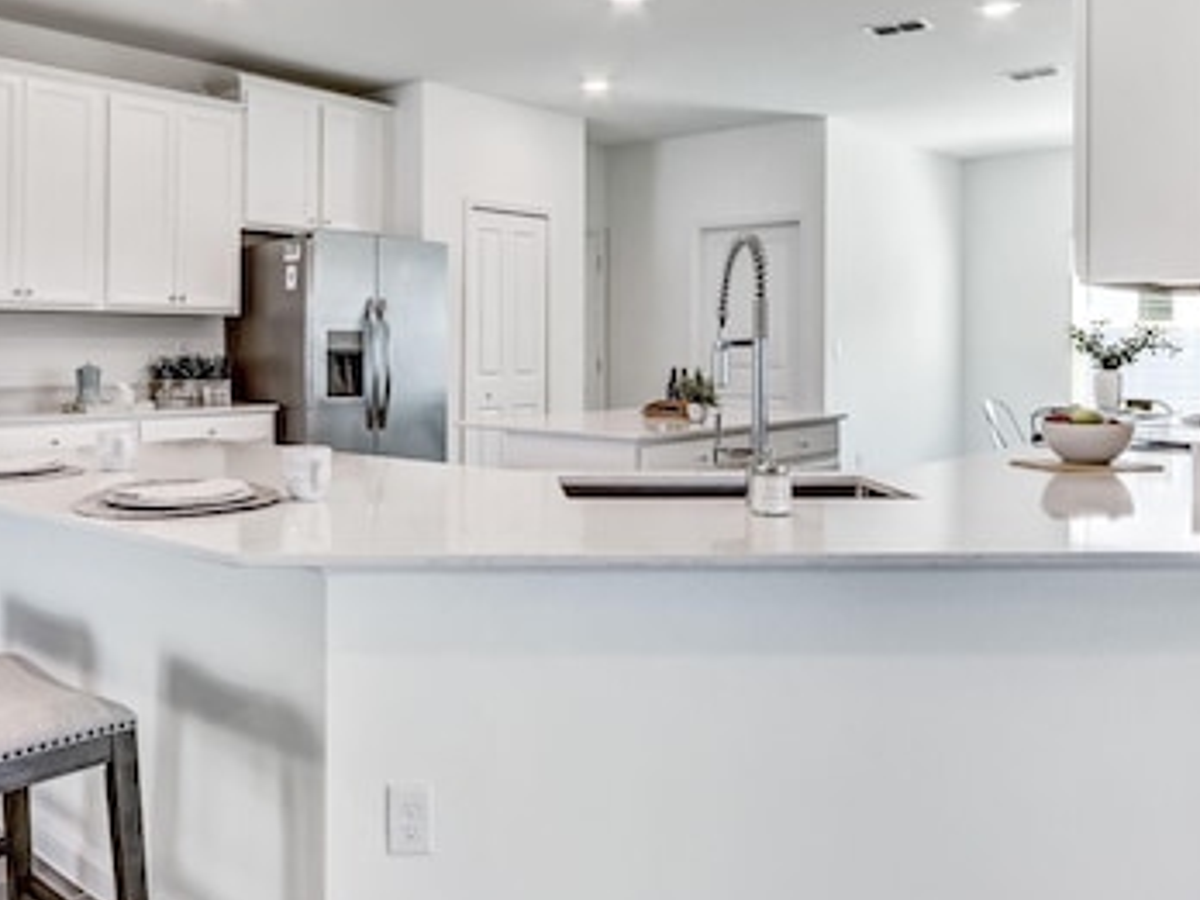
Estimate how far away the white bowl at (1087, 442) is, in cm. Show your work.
Endpoints: (1041, 435), (1133, 437)
Real size ≈ 22.5 cm
Size in pixels = √((1133 − 1041)² + (437 − 435)²) = 92 px
Focal length ≈ 1130 px
Depth = focal length × real size / size in pixels = 1130 × 22.5 / 92 = 276.4 cm
